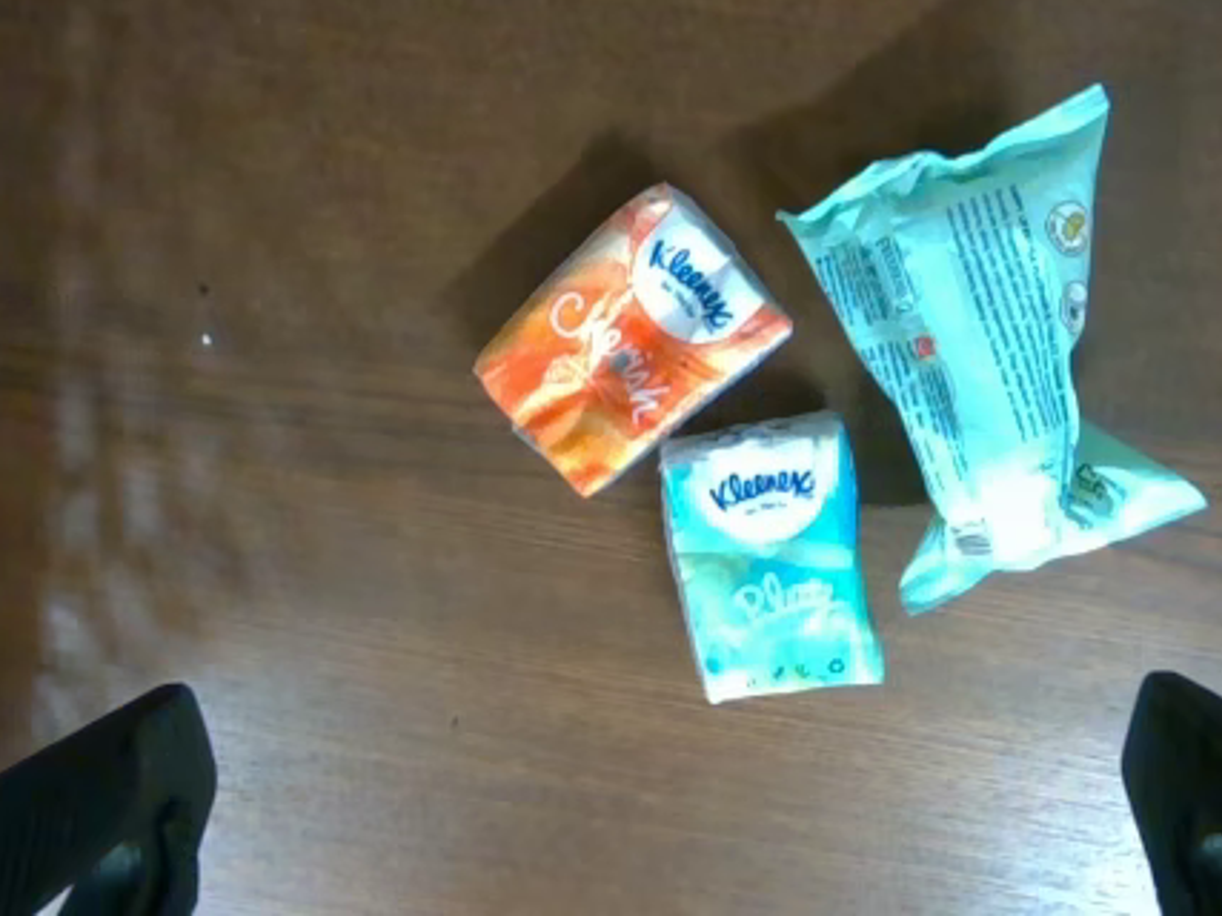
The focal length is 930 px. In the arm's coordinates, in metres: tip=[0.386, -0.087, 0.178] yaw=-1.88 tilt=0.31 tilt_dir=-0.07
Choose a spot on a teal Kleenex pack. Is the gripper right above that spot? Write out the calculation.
Teal Kleenex pack: at (759, 482)
Going straight down, the gripper lands at: (717, 433)
Offset right in the image ≈ 0.012 m
Offset up in the image ≈ -0.012 m
Image right, in the arm's axes = (cos(yaw), sin(yaw)) = (cos(-1.88), sin(-1.88)) = (-0.304, -0.953)
Image up, in the arm's axes = (-sin(yaw), cos(yaw)) = (0.953, -0.304)
Move = offset right × image right + offset up × image up = 0.012 × (-0.304, -0.953) + (-0.012) × (0.953, -0.304) = (-0.015, -0.008) m
Goal = tip + move = (0.386, -0.087) + (-0.015, -0.008) = (0.371, -0.095) m
Distance to move = √((-0.015)² + (-0.008)²) = 0.017 m
Lined up (within 0.02 m)? 0.017 < 0.02, so yes
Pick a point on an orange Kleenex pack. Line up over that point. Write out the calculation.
Orange Kleenex pack: at (651, 319)
Going straight down, the gripper lands at: (717, 433)
Offset right in the image ≈ -0.018 m
Offset up in the image ≈ 0.031 m
Image right, in the arm's axes = (cos(yaw), sin(yaw)) = (cos(-1.88), sin(-1.88)) = (-0.304, -0.953)
Image up, in the arm's axes = (-sin(yaw), cos(yaw)) = (0.953, -0.304)
Move = offset right × image right + offset up × image up = -0.018 × (-0.304, -0.953) + 0.031 × (0.953, -0.304) = (0.035, 0.008) m
Goal = tip + move = (0.386, -0.087) + (0.035, 0.008) = (0.421, -0.079) m
Distance to move = √(0.035² + 0.008²) = 0.036 m
Already lined up (within 0.02 m)? 0.036 ≥ 0.02, so no
